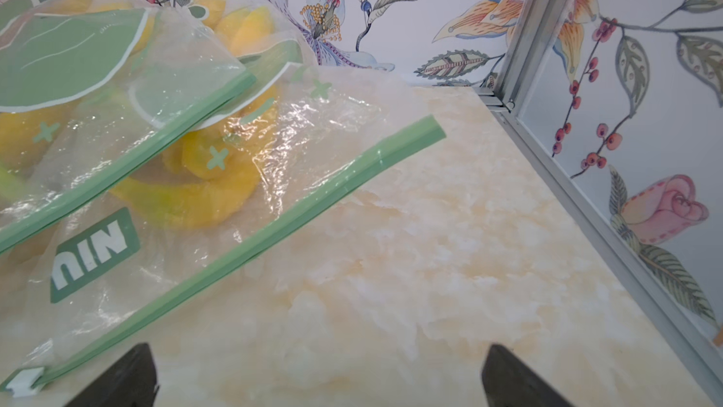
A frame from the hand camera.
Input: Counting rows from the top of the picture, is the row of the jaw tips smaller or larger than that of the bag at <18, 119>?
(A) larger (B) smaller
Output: A
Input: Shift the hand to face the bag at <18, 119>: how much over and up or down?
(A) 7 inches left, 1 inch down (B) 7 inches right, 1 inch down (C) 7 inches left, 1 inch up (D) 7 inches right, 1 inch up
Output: C
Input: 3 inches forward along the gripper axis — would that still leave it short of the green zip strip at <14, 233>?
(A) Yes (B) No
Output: B
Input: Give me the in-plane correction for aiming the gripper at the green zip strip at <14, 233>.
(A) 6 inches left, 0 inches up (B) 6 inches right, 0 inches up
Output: A
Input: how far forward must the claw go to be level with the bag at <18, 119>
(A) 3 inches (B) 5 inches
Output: B
